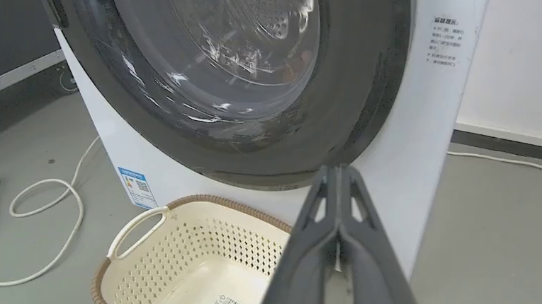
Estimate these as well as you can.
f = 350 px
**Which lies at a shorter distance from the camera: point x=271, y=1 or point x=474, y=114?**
point x=271, y=1

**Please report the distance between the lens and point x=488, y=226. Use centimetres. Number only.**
70.0

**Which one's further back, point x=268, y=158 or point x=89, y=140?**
point x=89, y=140

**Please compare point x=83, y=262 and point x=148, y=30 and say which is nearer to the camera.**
point x=148, y=30

